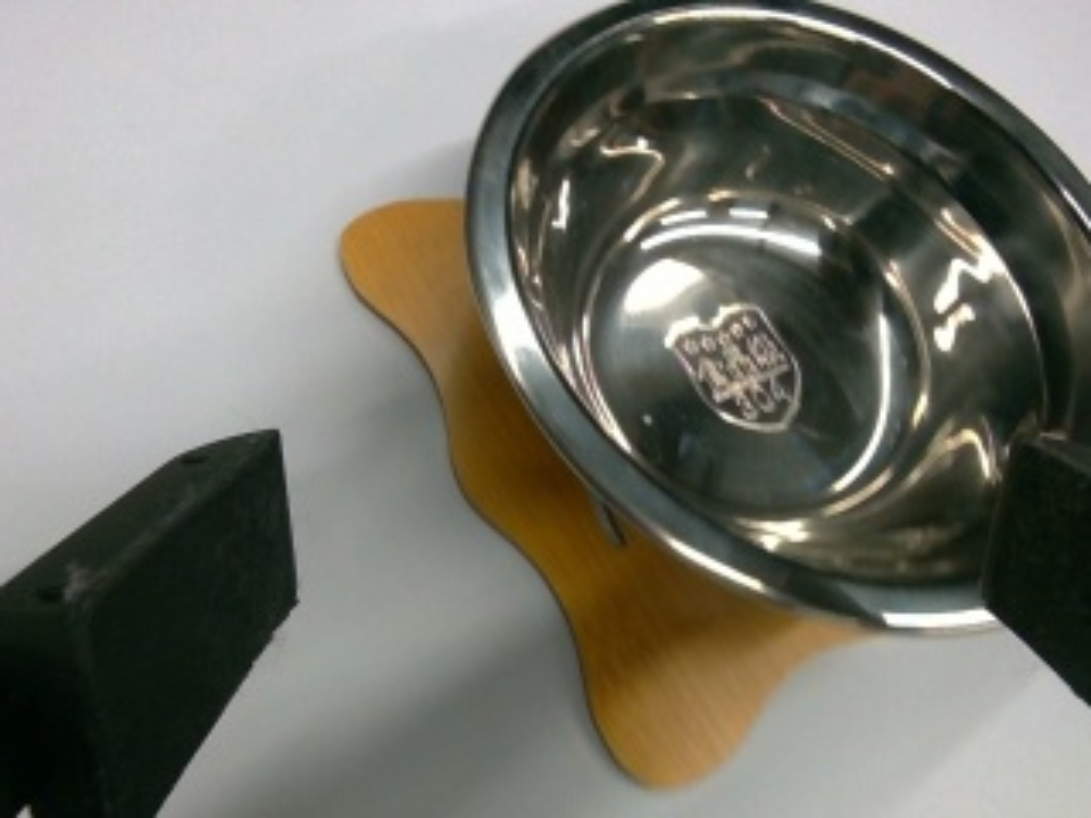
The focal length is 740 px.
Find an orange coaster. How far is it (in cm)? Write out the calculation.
Position in the image: (690, 649)
Edges: (348, 278), (754, 715)
Size in pixels = √((754 - 348)² + (715 - 278)²) = 596 px
Real size ≈ 12.6 cm
Distance from the camera = focal length × real size / size in pixels = 740 × 12.6 / 596 = 15.6 cm
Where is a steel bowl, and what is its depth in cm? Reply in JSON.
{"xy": [809, 284], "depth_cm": 18.2}
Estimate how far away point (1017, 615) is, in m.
0.083
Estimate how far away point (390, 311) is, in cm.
16.5
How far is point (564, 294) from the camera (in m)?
0.159
